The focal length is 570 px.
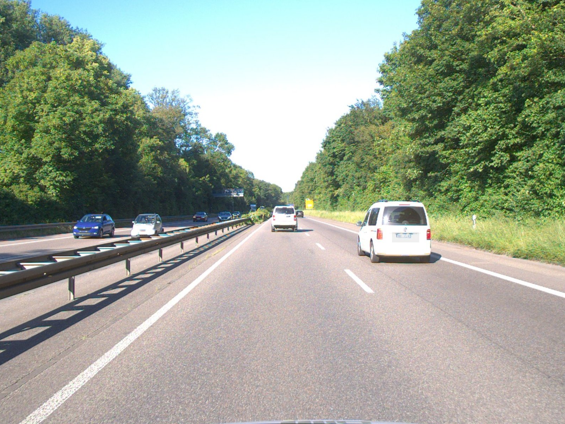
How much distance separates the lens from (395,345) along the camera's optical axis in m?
6.66

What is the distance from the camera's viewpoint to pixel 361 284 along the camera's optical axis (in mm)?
11962

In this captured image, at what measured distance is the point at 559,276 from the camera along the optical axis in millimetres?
13588

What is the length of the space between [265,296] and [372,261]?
7.74 metres

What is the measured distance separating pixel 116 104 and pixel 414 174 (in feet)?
88.4

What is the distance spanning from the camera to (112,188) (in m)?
60.9

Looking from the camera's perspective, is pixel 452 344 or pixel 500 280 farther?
pixel 500 280

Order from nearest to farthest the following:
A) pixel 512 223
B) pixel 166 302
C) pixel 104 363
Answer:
pixel 104 363, pixel 166 302, pixel 512 223

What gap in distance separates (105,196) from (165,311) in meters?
54.1

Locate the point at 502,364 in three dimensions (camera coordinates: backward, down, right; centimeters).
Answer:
(-576, 148, 224)

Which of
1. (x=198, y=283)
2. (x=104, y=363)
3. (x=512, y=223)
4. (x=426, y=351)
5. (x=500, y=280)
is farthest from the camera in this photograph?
(x=512, y=223)

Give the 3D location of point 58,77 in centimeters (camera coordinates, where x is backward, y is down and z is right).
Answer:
(-4811, -1069, -1872)

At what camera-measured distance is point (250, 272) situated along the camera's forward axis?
1428 cm

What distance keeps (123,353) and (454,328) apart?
4211 millimetres

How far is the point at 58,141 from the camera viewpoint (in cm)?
4723

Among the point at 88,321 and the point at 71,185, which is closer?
the point at 88,321

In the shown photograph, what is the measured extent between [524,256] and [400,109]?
70.1ft

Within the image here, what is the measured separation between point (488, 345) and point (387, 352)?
1.27 metres

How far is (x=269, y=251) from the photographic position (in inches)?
837

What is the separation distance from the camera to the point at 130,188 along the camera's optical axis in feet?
211

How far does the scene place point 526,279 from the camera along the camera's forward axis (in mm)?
12994

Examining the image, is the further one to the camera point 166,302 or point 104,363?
point 166,302

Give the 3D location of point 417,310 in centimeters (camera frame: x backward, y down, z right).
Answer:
(-890, 148, 211)
